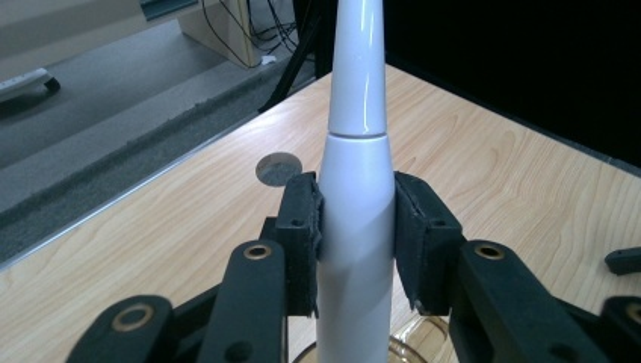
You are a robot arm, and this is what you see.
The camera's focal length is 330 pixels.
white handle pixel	[359, 227]
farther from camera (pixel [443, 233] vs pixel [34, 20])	pixel [34, 20]
